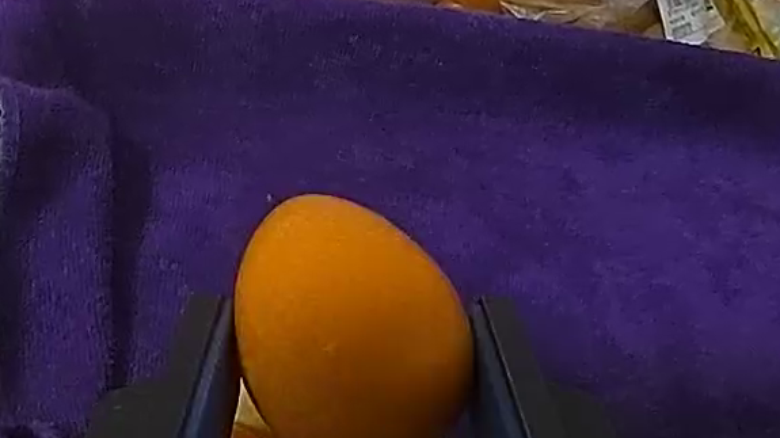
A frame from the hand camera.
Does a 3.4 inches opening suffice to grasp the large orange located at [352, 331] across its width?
yes
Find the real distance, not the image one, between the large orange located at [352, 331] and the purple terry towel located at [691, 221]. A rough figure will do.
I get 7 inches.
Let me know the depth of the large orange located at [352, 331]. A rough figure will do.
Estimated at 4 inches.
